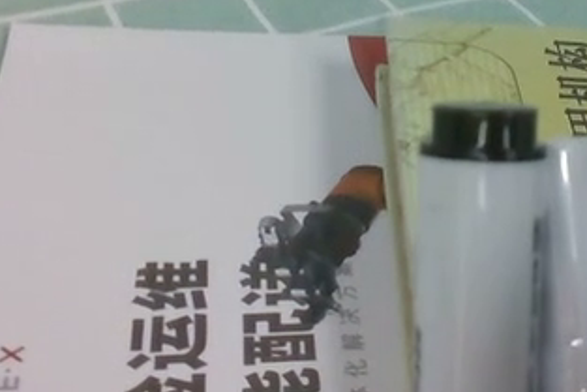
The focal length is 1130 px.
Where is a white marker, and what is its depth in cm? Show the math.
Location: (482, 156)
Edges: (415, 316), (532, 320)
Span in the image = √((532 − 415)² + (320 − 316)²) = 117 px
Physical span ≈ 1.4 cm
Depth = focal length × physical span ÷ span in the image = 1130 × 1.4 ÷ 117 = 13.5 cm
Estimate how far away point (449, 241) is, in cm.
12.8
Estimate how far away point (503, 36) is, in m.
0.356
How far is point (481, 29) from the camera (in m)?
0.357
